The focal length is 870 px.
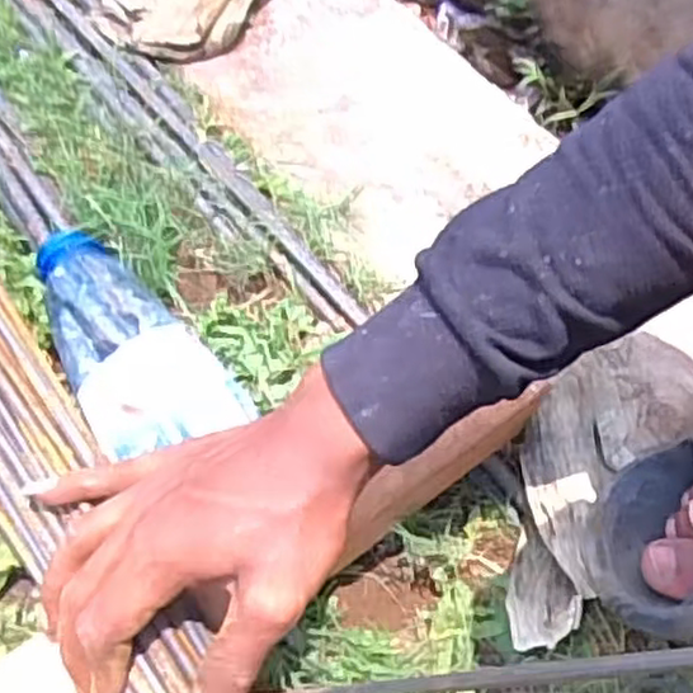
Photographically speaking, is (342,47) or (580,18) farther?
(580,18)

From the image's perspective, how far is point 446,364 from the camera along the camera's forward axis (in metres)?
0.339

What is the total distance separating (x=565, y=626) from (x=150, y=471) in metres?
0.218

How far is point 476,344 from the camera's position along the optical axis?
0.336 m

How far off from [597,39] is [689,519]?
1.044 metres

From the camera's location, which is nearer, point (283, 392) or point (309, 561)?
point (309, 561)

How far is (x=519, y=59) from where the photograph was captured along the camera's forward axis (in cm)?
137.9

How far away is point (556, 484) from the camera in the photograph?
1.555ft

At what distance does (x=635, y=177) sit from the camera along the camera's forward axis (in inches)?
12.37

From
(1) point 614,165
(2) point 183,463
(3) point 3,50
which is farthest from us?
(3) point 3,50

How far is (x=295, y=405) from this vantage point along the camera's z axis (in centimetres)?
36.6

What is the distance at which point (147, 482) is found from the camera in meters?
0.387

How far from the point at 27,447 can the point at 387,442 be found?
188mm

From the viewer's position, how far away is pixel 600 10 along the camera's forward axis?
1.280m

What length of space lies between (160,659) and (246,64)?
1.518ft

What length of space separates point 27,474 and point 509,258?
9.89 inches

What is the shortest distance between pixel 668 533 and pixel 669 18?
3.233 feet

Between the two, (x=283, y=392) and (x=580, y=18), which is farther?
(x=580, y=18)

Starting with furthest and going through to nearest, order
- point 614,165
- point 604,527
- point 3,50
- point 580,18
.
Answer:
point 580,18
point 3,50
point 604,527
point 614,165

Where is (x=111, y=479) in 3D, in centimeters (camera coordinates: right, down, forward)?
(-10.7, 6.1, 40.6)

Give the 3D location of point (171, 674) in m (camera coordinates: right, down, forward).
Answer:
(-0.073, 0.139, 0.373)

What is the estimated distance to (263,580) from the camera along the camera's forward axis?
340 millimetres

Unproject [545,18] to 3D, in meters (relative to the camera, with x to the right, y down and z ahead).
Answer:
(0.317, -0.520, 1.369)
